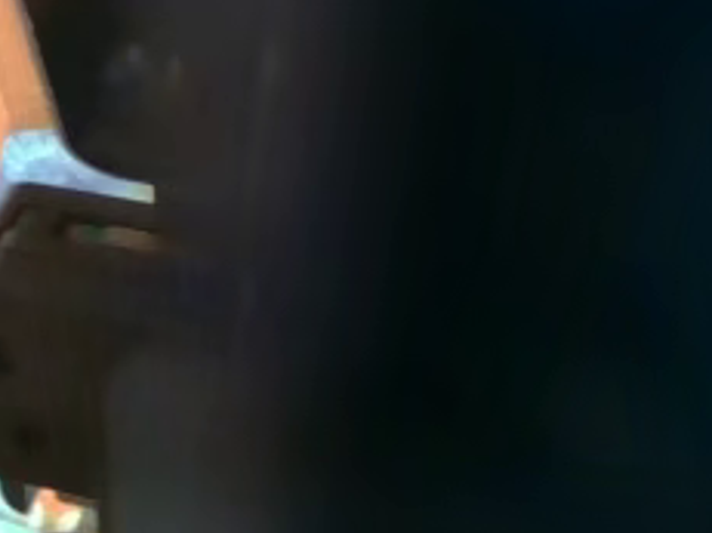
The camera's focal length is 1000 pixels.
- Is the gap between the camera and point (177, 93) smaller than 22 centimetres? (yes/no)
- yes
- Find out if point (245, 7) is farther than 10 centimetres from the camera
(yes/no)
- no
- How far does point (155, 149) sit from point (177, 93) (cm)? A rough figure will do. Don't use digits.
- one centimetre
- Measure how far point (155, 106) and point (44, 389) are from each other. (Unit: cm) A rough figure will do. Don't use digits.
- five centimetres
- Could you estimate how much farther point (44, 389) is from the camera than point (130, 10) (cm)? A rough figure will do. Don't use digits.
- four centimetres
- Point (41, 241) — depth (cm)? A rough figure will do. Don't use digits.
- thirteen centimetres
